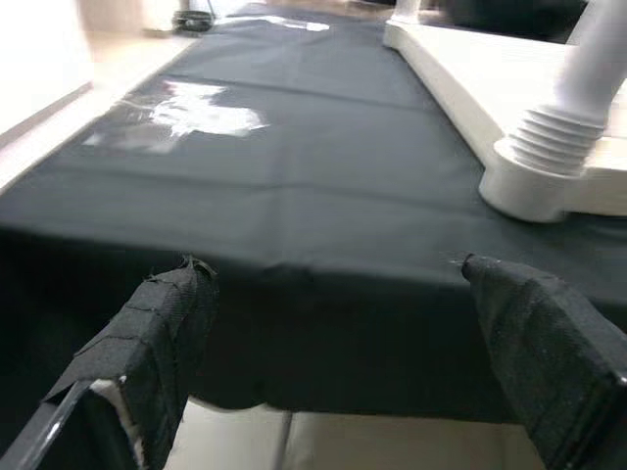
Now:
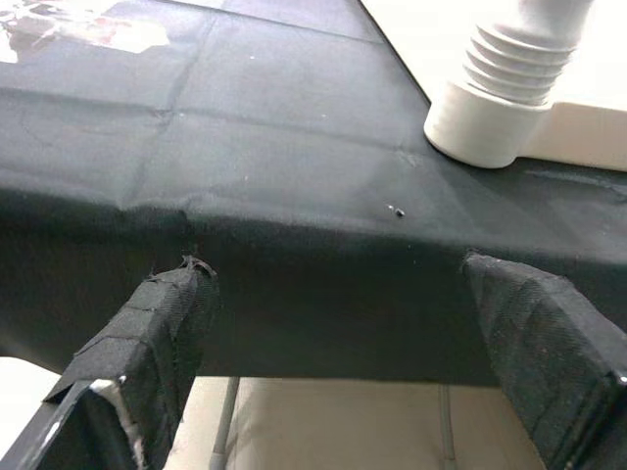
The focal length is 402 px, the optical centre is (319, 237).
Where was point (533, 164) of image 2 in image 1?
[572, 215]
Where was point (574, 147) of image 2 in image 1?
[607, 200]
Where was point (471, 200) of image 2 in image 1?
[524, 247]
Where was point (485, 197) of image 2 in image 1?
[535, 244]
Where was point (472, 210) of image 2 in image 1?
[526, 255]
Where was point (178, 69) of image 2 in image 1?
[280, 146]
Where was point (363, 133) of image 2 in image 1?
[430, 194]
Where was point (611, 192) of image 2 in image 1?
out of view
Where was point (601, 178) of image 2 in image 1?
out of view
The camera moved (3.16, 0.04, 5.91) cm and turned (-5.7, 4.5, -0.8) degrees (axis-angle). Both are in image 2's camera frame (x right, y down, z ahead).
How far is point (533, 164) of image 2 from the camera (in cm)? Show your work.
In image 1: (572, 215)
Lens distortion: small
With the camera's turn undone = (572, 215) rotated by (5.7, -4.5, 0.8) degrees = (533, 180)
Shift in y = 180 − 164 = 16 px
Pixels from centre = 180 − 237 = -57 px
Depth = (focal length × move down − pixels from centre × move ahead) / shift = (402 × 0.04 − (-57) × 5.91) / 16 = (16.08 − (-336.87)) / 16 = 352.95 / 16 = 22.1 cm
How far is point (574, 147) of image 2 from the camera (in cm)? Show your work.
In image 1: (607, 200)
Lens distortion: small
With the camera's turn undone = (607, 200) rotated by (5.7, -4.5, 0.8) degrees = (566, 166)
Shift in y = 166 − 147 = 19 px
Pixels from centre = 166 − 237 = -71 px
Depth = (focal length × move down − pixels from centre × move ahead) / shift = (402 × 0.04 − (-71) × 5.91) / 19 = (16.08 − (-419.61)) / 19 = 435.69 / 19 = 22.9 cm
